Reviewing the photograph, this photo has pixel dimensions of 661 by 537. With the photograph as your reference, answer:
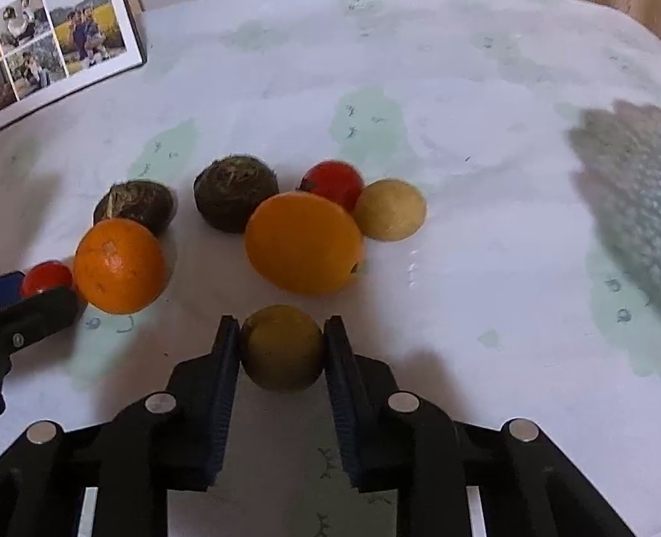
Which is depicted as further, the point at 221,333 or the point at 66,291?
the point at 66,291

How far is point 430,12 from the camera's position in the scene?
1.015ft

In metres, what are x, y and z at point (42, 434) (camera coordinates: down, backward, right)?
(0.035, -0.059, -0.055)

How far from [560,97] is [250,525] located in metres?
0.284

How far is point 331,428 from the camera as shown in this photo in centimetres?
12.0

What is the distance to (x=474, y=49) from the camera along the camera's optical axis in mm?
260

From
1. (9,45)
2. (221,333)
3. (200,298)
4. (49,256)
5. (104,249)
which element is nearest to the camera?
(221,333)

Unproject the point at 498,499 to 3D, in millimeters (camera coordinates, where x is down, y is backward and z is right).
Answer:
(46, -64, 35)

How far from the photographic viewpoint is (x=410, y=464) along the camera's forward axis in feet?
0.219

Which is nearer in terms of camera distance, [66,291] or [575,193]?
[66,291]

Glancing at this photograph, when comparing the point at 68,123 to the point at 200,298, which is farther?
the point at 68,123

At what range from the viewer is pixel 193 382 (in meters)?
0.087

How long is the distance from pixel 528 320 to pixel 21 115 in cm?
45.5

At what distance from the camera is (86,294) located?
13.2 centimetres

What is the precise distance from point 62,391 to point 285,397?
0.306ft

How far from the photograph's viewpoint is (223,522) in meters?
0.103

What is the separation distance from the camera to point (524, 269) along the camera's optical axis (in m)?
0.147

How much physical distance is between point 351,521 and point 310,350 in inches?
2.18

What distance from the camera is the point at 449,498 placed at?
56mm

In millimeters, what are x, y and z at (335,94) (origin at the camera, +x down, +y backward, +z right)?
(-109, -234, 5)

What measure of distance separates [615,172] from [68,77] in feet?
1.481

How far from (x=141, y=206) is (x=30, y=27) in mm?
301

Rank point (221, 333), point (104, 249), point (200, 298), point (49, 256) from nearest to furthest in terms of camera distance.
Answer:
1. point (221, 333)
2. point (104, 249)
3. point (200, 298)
4. point (49, 256)
